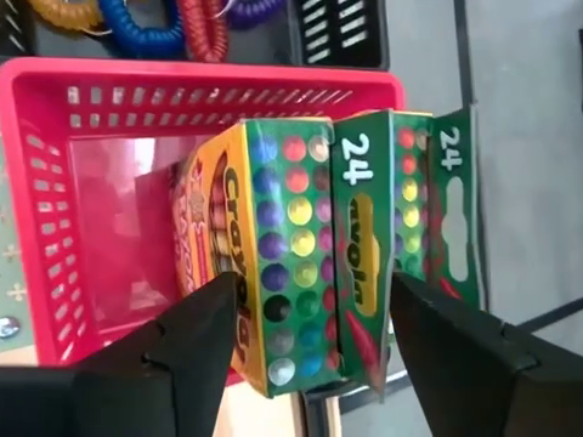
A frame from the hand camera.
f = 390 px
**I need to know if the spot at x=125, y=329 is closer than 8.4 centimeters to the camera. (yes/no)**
no

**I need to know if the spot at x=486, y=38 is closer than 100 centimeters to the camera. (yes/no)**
no

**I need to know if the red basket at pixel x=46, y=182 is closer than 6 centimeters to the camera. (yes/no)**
no

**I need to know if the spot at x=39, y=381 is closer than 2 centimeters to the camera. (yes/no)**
no

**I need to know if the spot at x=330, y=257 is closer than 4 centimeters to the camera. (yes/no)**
no

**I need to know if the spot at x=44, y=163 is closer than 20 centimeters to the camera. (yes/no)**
yes

